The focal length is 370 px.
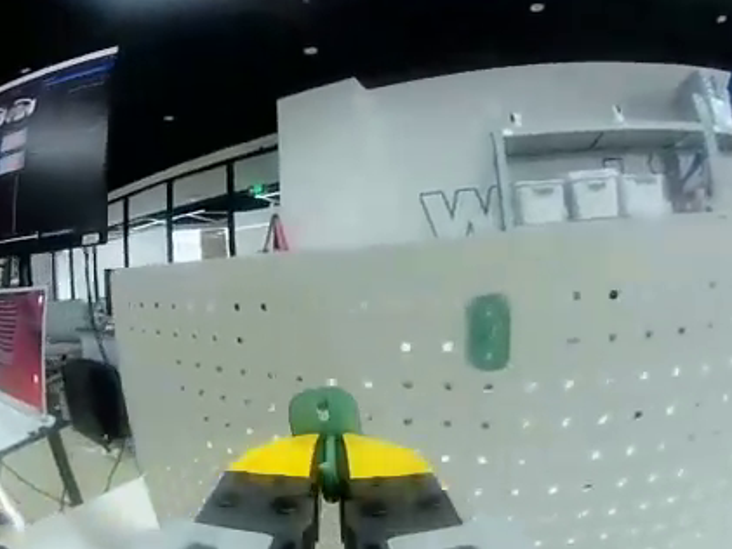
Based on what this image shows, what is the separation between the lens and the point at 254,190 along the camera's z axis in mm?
3887

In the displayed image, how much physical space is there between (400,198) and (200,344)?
2572 millimetres

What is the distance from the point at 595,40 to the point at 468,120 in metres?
1.295

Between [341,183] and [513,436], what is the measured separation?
2754 millimetres

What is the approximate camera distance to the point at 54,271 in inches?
163.96

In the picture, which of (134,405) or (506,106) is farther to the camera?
(506,106)

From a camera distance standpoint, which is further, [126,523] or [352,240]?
[352,240]

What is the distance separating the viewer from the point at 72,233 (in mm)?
427

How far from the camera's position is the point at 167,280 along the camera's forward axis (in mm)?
296

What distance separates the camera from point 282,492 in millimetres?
68

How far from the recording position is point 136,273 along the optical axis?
1.031 feet

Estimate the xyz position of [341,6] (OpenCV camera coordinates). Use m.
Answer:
(-0.104, -1.684, 1.865)

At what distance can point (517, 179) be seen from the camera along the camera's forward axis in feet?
7.770

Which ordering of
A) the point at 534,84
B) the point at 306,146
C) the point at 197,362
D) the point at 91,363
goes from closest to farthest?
1. the point at 197,362
2. the point at 91,363
3. the point at 534,84
4. the point at 306,146

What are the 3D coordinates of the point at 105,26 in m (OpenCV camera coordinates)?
(-1.666, -1.649, 1.548)

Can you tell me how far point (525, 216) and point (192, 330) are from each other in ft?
6.441

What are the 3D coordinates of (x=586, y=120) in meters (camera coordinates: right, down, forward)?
(1.694, -1.120, 2.235)

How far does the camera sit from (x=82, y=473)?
1.522 m

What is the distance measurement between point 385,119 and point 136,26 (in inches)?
79.16

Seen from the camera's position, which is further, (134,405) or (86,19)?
(86,19)

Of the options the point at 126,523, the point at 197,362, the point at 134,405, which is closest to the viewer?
the point at 197,362

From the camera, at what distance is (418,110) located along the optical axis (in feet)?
8.736

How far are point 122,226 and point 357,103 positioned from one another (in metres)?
4.203
